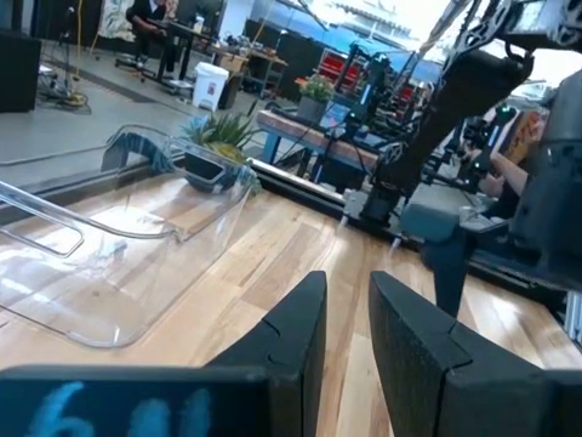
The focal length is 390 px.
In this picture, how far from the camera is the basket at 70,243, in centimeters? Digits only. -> 27.8
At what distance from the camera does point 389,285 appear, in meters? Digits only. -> 0.093
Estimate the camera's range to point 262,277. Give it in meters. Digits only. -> 0.475
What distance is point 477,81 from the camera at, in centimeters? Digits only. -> 43.7
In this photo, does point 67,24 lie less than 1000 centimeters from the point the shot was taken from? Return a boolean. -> True
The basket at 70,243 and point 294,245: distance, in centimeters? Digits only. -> 35.1
